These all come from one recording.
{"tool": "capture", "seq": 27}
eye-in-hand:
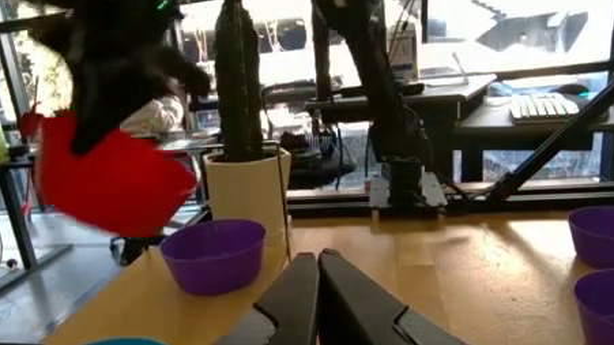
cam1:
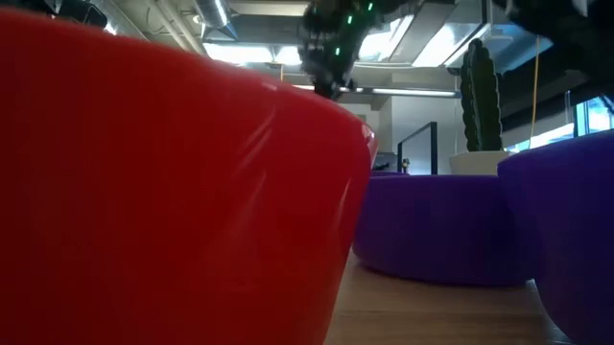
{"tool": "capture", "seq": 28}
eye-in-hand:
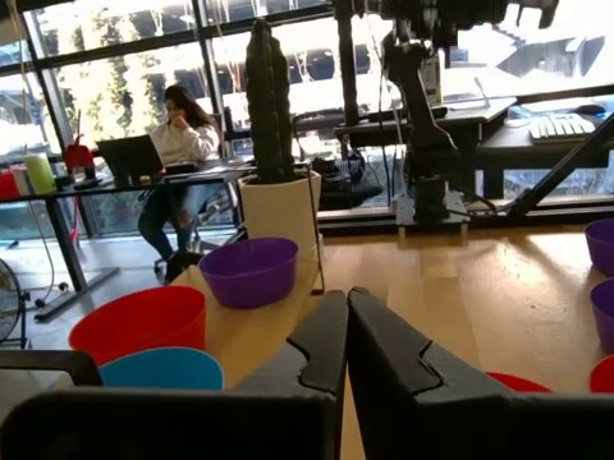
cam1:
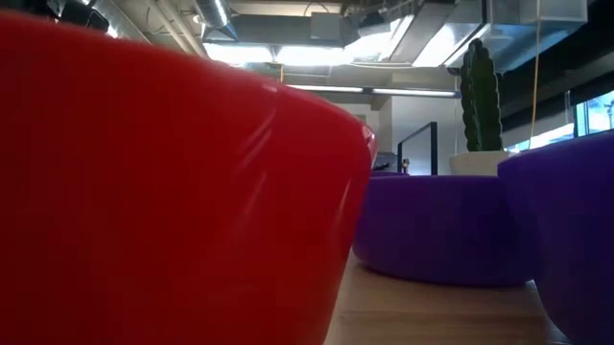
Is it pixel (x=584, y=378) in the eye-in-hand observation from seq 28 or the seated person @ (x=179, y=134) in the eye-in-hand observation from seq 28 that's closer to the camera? pixel (x=584, y=378) in the eye-in-hand observation from seq 28
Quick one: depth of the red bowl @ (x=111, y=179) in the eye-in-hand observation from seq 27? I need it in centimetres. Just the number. 35.0
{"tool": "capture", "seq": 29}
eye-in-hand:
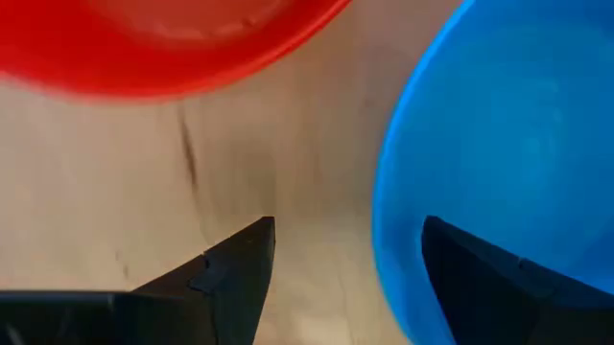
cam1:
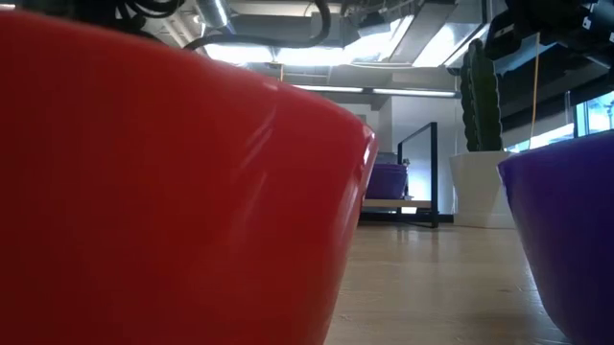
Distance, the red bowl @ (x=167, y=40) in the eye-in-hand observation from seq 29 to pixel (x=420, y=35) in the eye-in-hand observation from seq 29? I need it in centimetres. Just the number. 8.9
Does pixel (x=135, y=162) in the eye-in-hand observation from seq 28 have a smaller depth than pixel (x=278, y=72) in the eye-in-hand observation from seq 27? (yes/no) Yes.
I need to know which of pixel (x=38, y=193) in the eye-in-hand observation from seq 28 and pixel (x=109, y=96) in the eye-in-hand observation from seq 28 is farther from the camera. pixel (x=109, y=96) in the eye-in-hand observation from seq 28
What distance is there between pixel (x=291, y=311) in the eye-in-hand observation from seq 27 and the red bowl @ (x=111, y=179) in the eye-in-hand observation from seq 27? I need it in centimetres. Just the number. 32.2
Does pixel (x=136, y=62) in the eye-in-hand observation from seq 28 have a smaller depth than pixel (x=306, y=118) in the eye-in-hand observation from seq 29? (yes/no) No.
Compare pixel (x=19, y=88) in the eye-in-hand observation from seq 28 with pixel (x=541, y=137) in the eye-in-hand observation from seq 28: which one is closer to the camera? pixel (x=541, y=137) in the eye-in-hand observation from seq 28
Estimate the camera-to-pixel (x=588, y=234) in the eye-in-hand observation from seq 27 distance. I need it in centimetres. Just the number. 53.6
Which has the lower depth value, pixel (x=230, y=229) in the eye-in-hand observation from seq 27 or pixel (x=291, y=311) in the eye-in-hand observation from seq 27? pixel (x=291, y=311) in the eye-in-hand observation from seq 27
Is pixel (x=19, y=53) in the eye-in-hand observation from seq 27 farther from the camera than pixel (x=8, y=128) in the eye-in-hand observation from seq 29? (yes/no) Yes.
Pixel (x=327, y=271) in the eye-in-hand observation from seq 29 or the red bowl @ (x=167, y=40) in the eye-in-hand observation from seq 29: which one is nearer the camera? red bowl @ (x=167, y=40) in the eye-in-hand observation from seq 29
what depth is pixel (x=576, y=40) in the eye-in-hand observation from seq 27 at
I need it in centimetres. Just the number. 298.9
